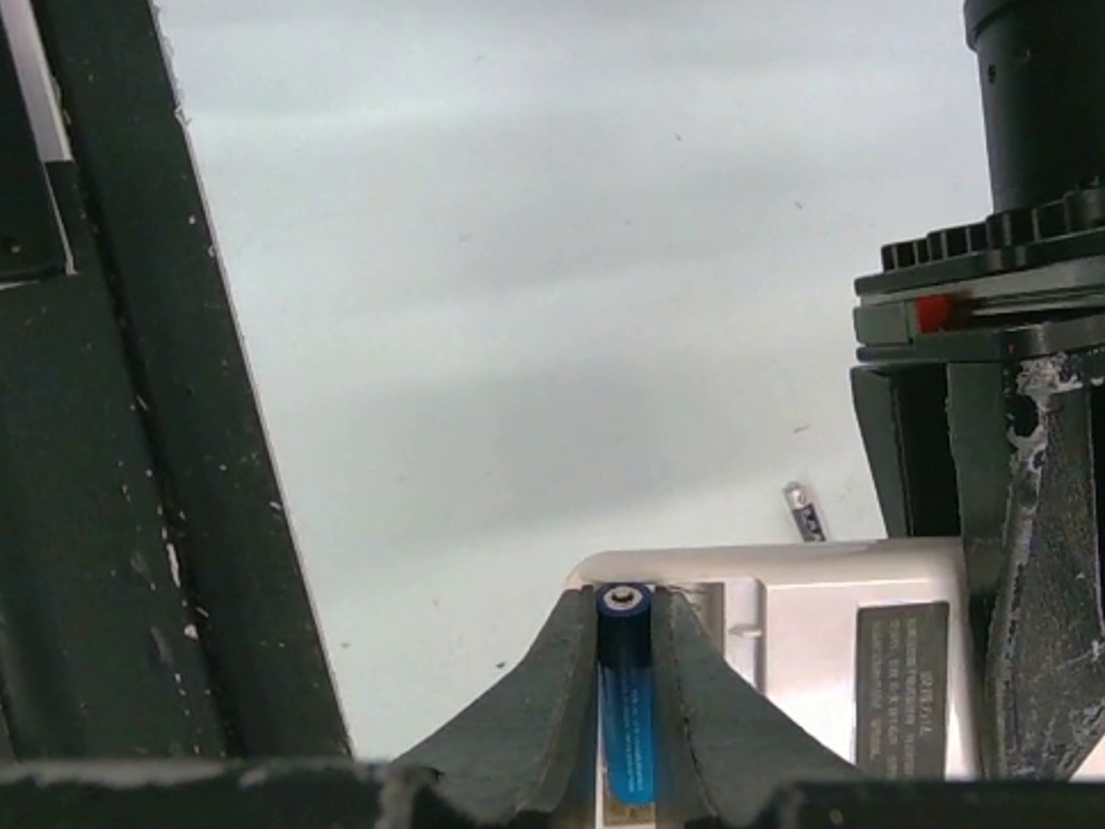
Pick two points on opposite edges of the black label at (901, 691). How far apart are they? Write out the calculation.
True size ≈ 1.7 cm
Opposite edges: (857, 691), (946, 691)
Apparent size = 946 - 857 = 89 px
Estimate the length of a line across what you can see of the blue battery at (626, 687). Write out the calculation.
True size ≈ 3.5 cm
Opposite edges: (626, 585), (626, 802)
Apparent size = 802 - 585 = 217 px
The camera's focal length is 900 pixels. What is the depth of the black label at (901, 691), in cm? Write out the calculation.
Depth = focal length × true size / apparent size = 900 × 1.7 / 89 = 17.2 cm
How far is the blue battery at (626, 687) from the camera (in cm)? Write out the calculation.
Depth = focal length × true size / apparent size = 900 × 3.5 / 217 = 14.5 cm
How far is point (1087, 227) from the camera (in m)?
0.13
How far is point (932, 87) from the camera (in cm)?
49.9
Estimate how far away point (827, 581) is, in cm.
16.1
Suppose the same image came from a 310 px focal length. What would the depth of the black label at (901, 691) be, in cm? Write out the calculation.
Depth = focal length × true size / apparent size = 310 × 1.7 / 89 = 5.9 cm
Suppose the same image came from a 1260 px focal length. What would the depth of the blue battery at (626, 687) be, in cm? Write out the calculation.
Depth = focal length × true size / apparent size = 1260 × 3.5 / 217 = 20.3 cm
